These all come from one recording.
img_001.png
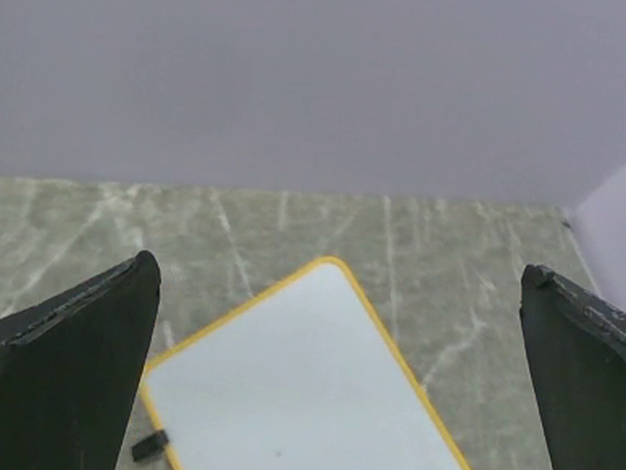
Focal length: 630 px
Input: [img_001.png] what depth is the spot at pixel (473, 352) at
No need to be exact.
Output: 0.77 metres
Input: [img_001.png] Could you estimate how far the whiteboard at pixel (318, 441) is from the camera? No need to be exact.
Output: 0.53 metres
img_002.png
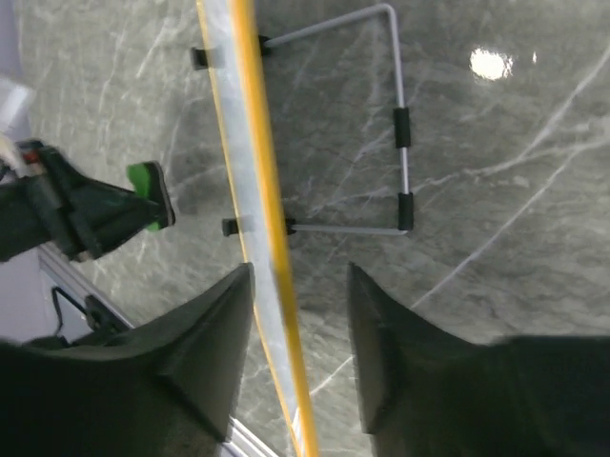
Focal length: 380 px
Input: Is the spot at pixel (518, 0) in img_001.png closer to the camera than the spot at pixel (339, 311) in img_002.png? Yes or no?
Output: no
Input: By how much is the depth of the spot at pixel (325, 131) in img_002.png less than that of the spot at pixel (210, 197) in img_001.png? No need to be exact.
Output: 0.45 metres
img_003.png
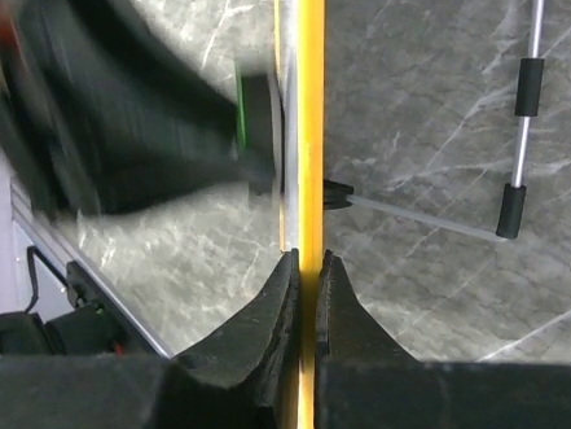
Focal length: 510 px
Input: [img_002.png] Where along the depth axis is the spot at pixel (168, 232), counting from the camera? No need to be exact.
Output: 0.46 metres
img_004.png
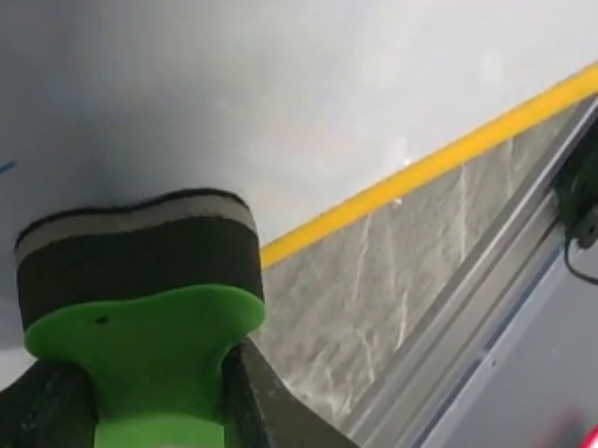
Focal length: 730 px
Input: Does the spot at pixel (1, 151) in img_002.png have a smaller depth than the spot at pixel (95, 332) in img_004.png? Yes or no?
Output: no
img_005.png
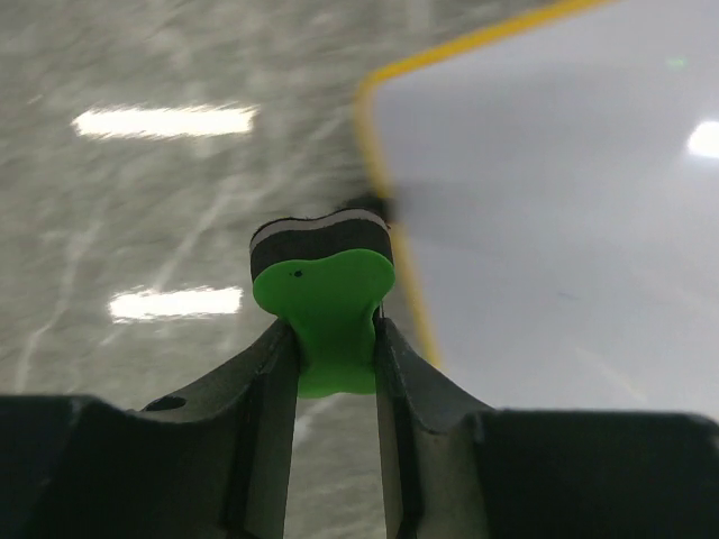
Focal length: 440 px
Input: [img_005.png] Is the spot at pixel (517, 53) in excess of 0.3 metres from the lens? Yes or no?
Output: no
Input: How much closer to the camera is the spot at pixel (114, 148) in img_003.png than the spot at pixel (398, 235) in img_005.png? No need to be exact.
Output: 0.05 metres
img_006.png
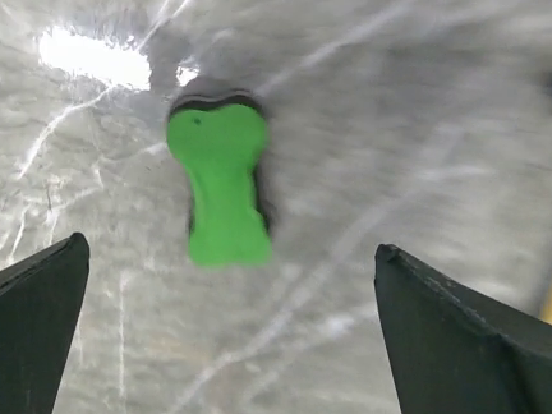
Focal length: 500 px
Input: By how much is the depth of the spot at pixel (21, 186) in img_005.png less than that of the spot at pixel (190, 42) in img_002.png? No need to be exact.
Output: 0.12 metres
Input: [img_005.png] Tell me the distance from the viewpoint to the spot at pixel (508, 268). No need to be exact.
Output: 0.29 metres
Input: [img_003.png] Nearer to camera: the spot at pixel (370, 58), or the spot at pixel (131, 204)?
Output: the spot at pixel (131, 204)
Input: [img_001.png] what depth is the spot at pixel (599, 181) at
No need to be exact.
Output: 0.97 metres
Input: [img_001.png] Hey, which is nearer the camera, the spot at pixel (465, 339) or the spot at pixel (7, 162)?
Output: the spot at pixel (7, 162)
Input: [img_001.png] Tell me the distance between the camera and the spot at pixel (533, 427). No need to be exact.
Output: 0.74 metres
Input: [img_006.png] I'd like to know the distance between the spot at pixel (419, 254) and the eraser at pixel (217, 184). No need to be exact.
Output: 0.11 metres
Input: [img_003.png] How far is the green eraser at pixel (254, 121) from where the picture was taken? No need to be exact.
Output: 0.23 metres
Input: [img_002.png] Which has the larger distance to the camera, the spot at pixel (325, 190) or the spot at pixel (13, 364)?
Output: the spot at pixel (325, 190)
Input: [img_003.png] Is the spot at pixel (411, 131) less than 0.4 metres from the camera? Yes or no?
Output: yes
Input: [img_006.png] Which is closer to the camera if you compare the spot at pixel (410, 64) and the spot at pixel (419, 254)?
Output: the spot at pixel (410, 64)
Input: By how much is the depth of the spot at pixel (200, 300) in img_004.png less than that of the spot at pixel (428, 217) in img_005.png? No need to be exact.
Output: 0.15 metres
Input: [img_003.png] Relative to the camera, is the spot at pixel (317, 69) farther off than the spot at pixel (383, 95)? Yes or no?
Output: no
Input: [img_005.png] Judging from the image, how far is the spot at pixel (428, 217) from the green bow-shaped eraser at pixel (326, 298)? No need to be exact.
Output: 0.16 metres
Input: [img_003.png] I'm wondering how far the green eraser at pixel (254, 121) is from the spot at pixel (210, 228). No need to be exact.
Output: 0.23 metres
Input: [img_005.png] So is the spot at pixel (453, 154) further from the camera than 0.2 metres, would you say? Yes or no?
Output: yes
